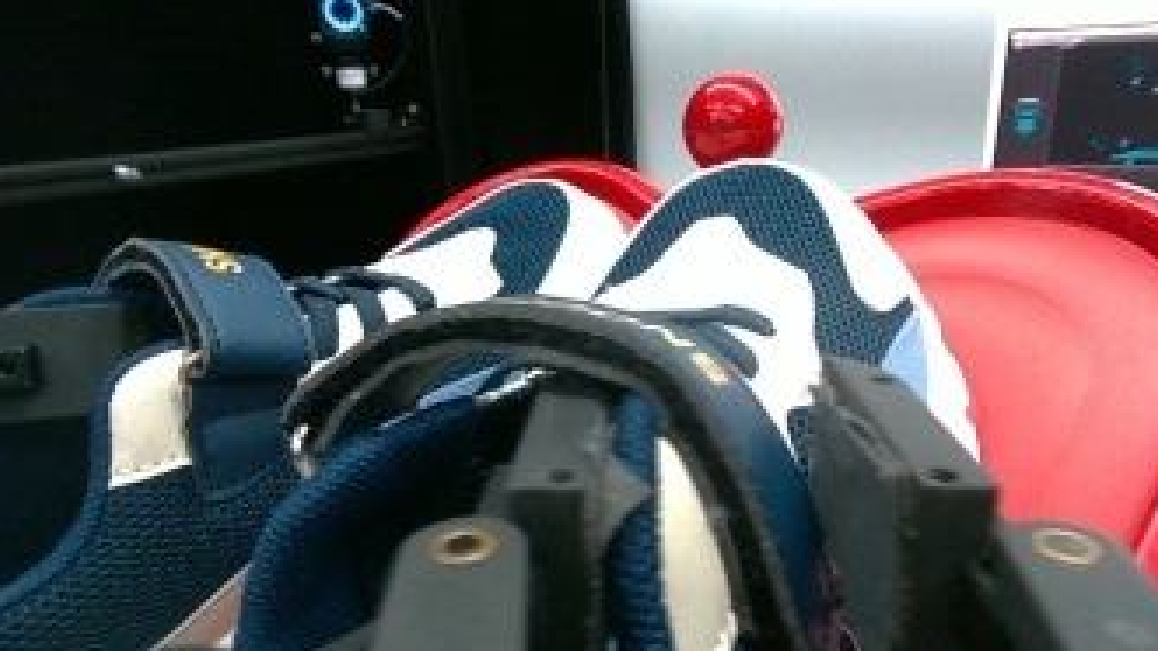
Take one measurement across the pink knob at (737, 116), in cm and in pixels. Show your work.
Actual span ~ 3.0 cm
Opposite edges: (683, 126), (779, 109)
Span in the image = sqrt((779 - 683)**2 + (126 - 109)**2) = 97 px
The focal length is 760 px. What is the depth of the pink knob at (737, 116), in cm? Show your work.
Depth = focal length * actual span / span in the image = 760 * 3.0 / 97 = 23.5 cm
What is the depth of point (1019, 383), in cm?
18.6
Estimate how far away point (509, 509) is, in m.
0.08
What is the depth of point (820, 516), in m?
0.10
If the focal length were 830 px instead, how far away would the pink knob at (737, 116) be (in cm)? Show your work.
Depth = focal length * actual span / span in the image = 830 * 3.0 / 97 = 25.7 cm
